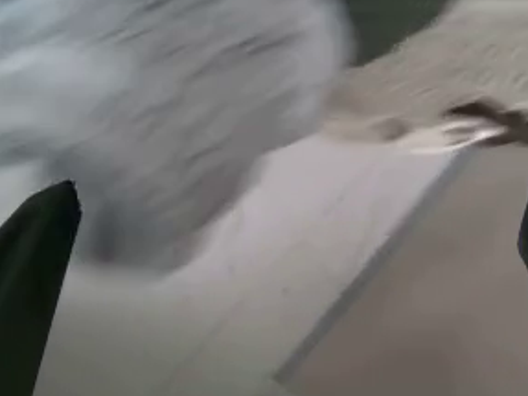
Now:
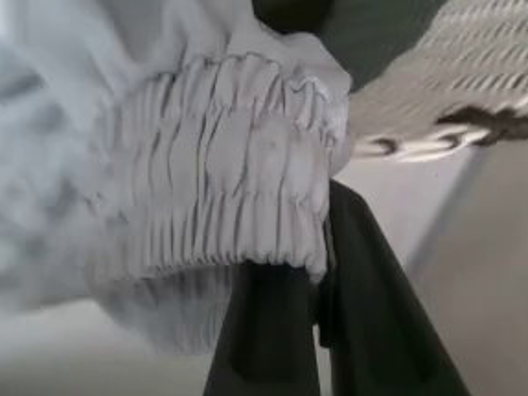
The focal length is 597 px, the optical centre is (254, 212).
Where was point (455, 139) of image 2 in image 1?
[467, 132]
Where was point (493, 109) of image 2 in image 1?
[510, 108]
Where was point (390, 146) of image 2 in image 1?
[395, 131]
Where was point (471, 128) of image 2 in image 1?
[486, 123]
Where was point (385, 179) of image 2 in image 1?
[370, 161]
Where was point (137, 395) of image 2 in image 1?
[88, 343]
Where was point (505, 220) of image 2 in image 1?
[482, 219]
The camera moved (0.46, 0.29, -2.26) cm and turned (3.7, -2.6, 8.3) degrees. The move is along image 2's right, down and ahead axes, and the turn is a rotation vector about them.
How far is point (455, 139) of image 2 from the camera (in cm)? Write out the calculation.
Same point in image 1: (467, 132)
Lens distortion: small
Without the rotation = (467, 132) rotated by (-3.7, 2.6, -8.3) degrees = (485, 138)
Disparity in x = 485 − 455 = 30 px
Pixels from centre = 485 − 254 = 231 px
Depth = (focal length × move right − pixels from centre × move ahead) ÷ disparity = (597 × 0.46 − 231 × (-2.26)) ÷ 30 = (274.62 − (-522.06)) ÷ 30 = 796.68 ÷ 30 = 26.6 cm
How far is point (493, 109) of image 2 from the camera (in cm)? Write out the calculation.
Same point in image 1: (510, 108)
Lens distortion: small
Without the rotation = (510, 108) rotated by (-3.7, 2.6, -8.3) degrees = (524, 108)
Disparity in x = 524 − 493 = 31 px
Pixels from centre = 524 − 254 = 270 px
Depth = (focal length × move right − pixels from centre × move ahead) ÷ disparity = (597 × 0.46 − 270 × (-2.26)) ÷ 31 = (274.62 − (-610.2)) ÷ 31 = 884.82 ÷ 31 = 28.5 cm
